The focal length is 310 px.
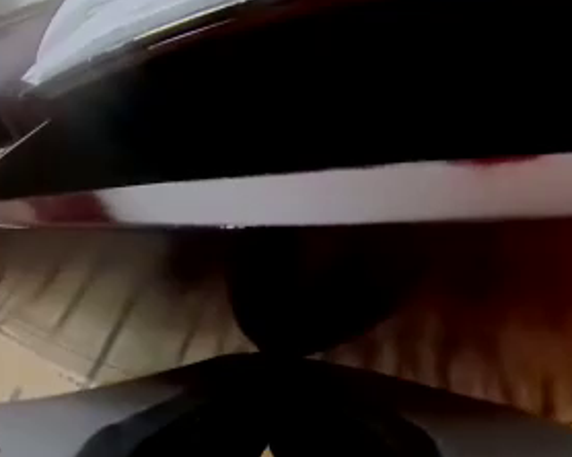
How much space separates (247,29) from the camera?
0.833ft

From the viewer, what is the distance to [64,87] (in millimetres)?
340

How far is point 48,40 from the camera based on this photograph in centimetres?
46.8

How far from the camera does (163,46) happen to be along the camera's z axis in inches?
10.98

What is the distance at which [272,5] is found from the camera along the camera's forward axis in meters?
0.235

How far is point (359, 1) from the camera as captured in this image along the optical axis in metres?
0.220

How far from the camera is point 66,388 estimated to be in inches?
19.57
